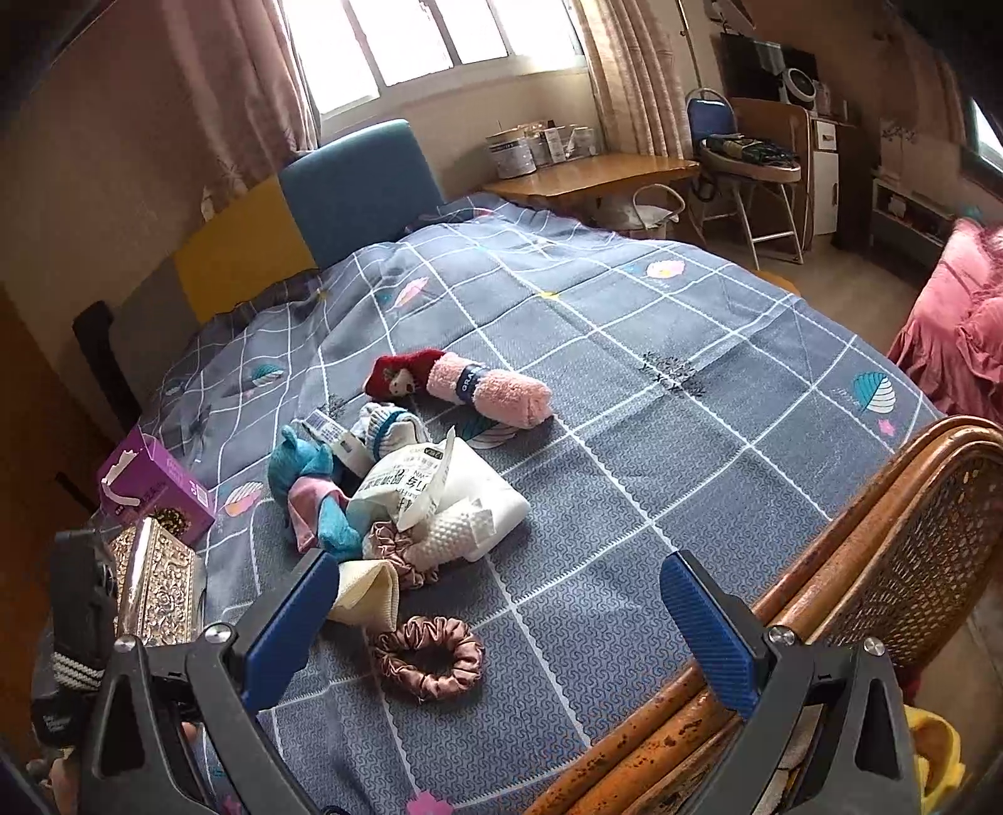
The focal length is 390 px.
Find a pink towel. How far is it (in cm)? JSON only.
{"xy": [517, 400], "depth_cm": 30.2}
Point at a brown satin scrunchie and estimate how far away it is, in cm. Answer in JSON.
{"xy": [423, 632], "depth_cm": 20.7}
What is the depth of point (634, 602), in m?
0.20
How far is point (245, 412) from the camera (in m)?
0.54
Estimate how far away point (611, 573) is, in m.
0.22
